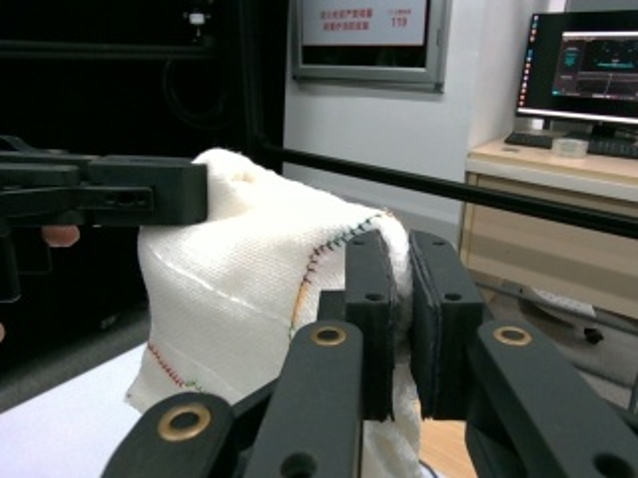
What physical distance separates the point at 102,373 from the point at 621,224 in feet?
3.186

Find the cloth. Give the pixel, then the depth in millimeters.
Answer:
(236, 269), 152 millimeters

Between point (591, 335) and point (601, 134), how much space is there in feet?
2.504

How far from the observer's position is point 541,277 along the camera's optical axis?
4.423ft

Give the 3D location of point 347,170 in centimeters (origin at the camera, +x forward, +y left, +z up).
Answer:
(131.8, -9.1, 20.9)

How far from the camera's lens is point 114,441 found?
0.504 metres

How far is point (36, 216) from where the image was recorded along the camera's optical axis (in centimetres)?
15.5

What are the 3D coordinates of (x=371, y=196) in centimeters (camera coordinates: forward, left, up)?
(165.8, -20.7, 16.5)

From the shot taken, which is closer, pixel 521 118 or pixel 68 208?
pixel 68 208

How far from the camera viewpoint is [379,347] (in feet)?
0.251

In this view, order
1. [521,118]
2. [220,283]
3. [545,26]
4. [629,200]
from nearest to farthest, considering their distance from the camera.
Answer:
[220,283] < [629,200] < [545,26] < [521,118]

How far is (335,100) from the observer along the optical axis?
1607mm

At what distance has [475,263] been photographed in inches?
58.98

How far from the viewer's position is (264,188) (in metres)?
0.176

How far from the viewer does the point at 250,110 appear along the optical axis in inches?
58.98

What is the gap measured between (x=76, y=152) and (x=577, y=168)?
143.7 cm

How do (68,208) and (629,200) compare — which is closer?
(68,208)

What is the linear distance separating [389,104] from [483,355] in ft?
4.904
